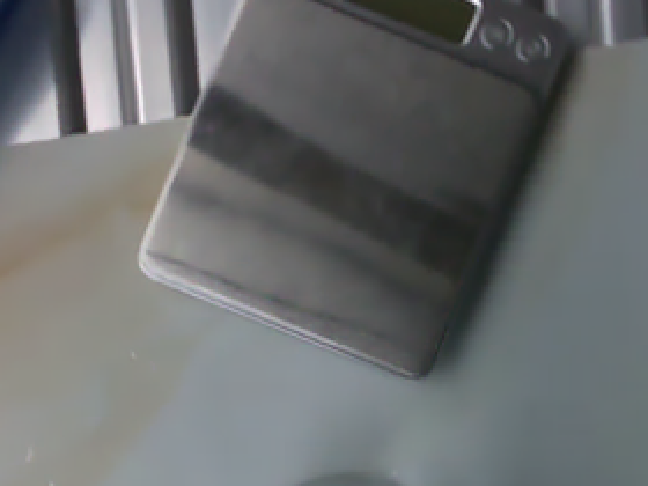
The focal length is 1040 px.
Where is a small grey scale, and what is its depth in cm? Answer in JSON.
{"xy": [378, 96], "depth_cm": 33.6}
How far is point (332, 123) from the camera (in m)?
0.337
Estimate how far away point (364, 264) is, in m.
0.338
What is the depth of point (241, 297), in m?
0.340
